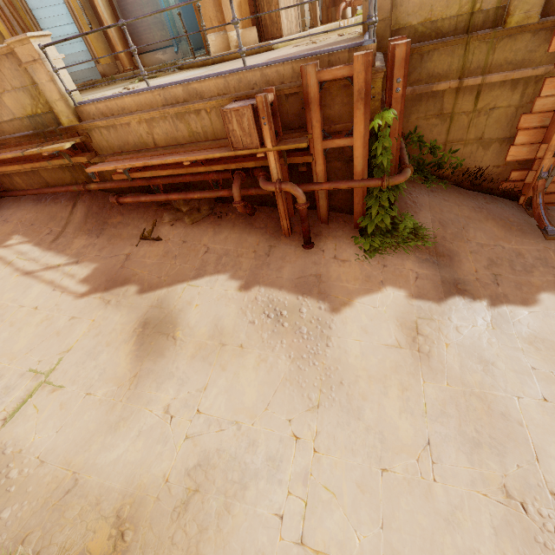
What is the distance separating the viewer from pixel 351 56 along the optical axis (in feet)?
14.0

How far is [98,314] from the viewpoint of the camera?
519 centimetres

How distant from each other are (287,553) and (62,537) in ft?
7.80

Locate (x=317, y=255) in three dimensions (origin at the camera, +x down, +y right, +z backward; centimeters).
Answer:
(-44, 81, -558)

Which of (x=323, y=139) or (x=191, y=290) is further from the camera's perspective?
(x=191, y=290)

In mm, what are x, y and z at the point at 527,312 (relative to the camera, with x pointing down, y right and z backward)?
(573, 4085, -4531)

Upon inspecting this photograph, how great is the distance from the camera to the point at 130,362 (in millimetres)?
4461

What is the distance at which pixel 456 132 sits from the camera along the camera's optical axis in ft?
20.0

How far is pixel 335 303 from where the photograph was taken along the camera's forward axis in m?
4.87

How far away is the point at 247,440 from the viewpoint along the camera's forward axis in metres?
3.62

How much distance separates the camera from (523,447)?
3301 millimetres

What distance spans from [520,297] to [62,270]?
29.1 feet

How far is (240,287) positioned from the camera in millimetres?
5277

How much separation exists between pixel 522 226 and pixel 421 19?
14.8 feet

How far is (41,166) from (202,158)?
16.2ft

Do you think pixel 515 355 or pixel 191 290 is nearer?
pixel 515 355

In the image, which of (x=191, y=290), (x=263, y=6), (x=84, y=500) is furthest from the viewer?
(x=263, y=6)

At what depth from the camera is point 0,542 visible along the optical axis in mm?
2906

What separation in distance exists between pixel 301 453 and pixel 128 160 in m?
6.24

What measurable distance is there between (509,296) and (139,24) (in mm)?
14959

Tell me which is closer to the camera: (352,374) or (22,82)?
(352,374)

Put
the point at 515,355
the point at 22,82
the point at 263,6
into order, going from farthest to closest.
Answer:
the point at 263,6 > the point at 22,82 > the point at 515,355

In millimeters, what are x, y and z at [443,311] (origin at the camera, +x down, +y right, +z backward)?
(569, 2761, -4613)
